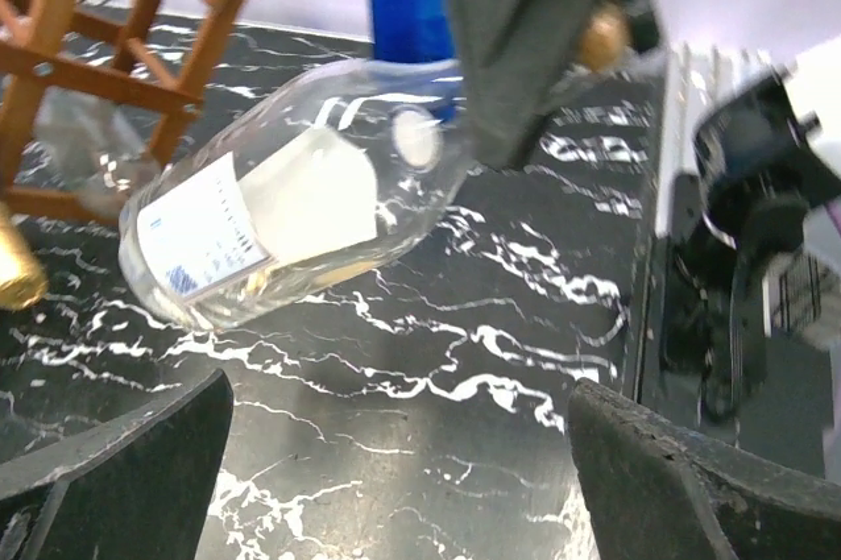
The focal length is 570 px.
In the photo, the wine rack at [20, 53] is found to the left of the gripper.
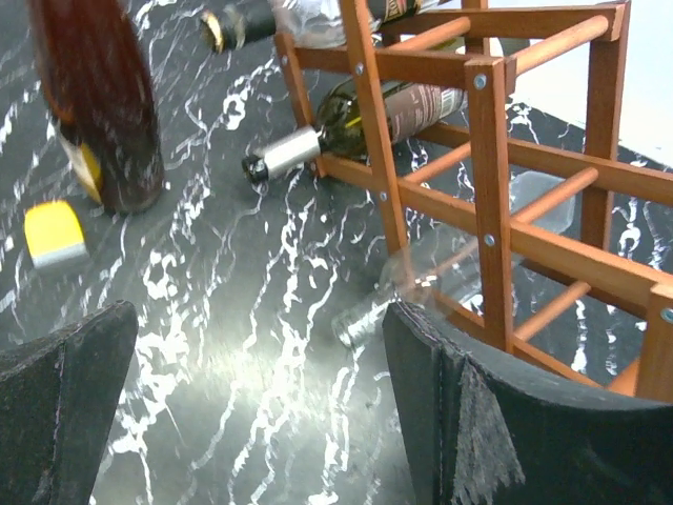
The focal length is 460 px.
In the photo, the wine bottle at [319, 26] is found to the right of the gripper.
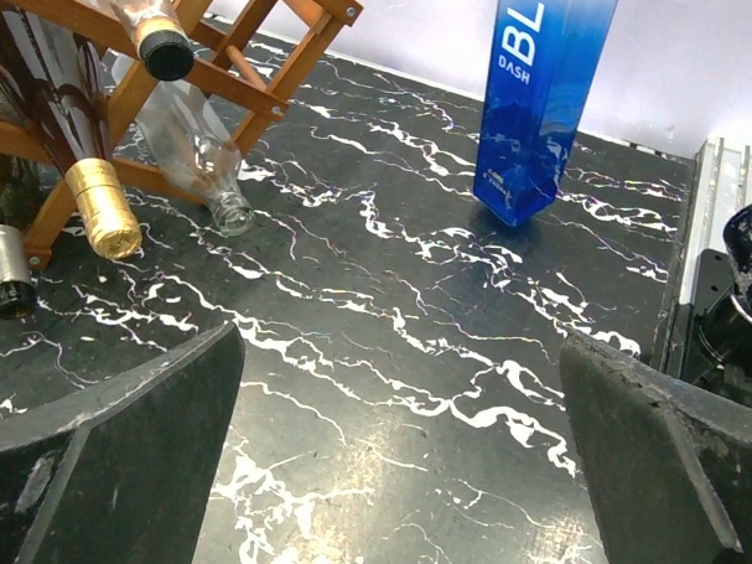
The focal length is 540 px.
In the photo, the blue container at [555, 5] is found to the right of the gripper.
